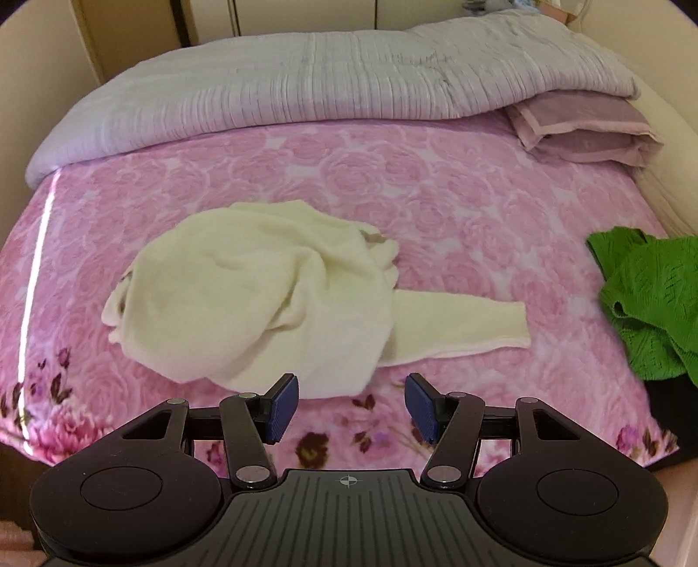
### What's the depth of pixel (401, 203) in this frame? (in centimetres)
58.7 cm.

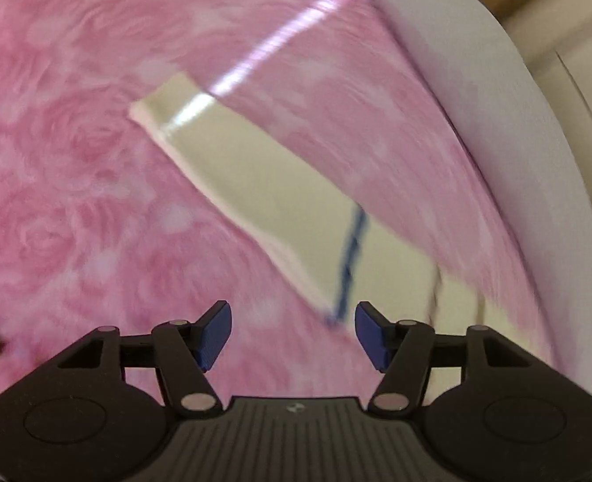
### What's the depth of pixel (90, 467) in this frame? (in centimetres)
3.8 cm.

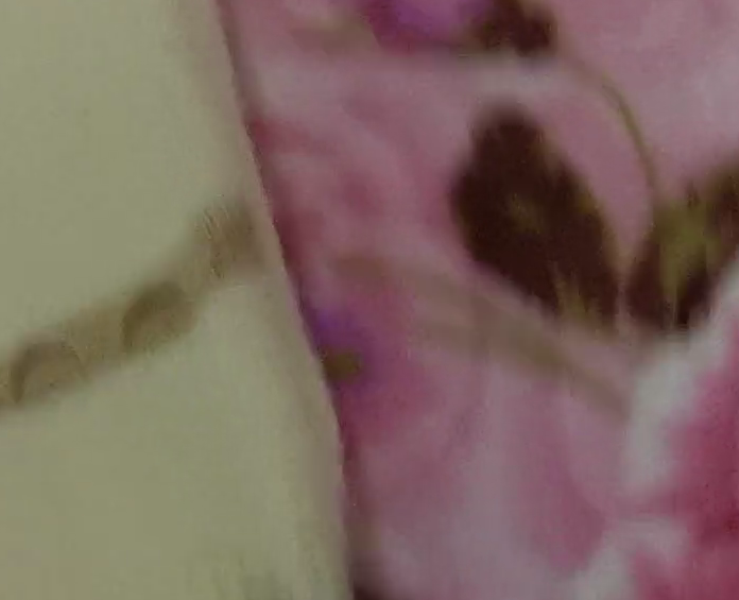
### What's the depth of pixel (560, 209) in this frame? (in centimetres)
16.3 cm.

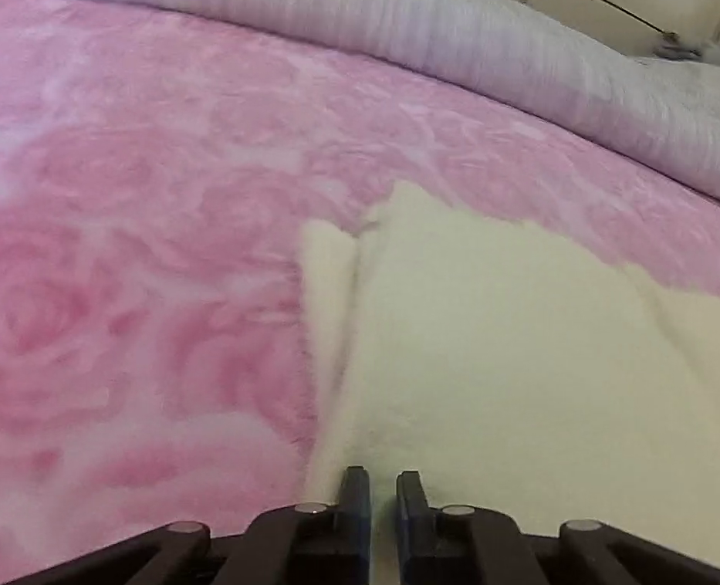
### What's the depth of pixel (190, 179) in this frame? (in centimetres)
32.7 cm.

